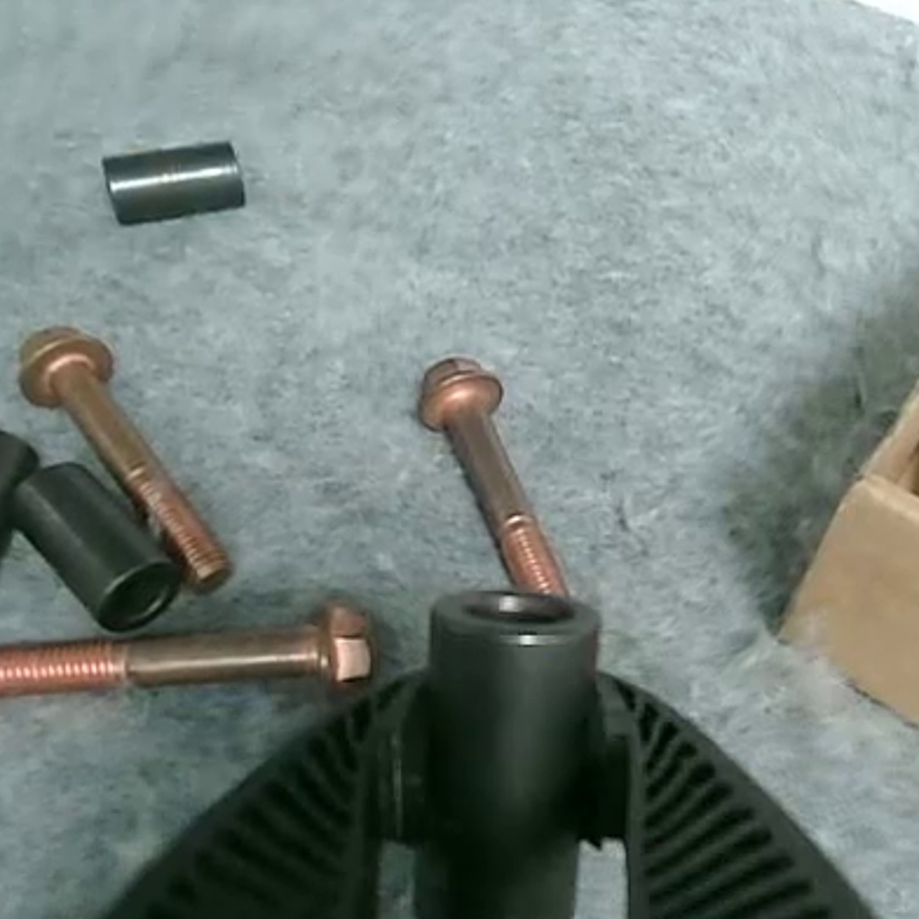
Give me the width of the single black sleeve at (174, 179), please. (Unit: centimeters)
1.7 cm
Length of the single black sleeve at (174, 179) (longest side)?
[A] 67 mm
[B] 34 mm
B
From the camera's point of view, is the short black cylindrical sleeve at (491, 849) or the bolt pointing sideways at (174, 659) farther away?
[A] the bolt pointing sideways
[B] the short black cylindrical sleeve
A
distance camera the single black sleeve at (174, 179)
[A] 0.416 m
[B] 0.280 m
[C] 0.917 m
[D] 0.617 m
B
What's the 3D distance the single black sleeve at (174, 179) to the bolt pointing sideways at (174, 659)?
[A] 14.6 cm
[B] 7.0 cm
A
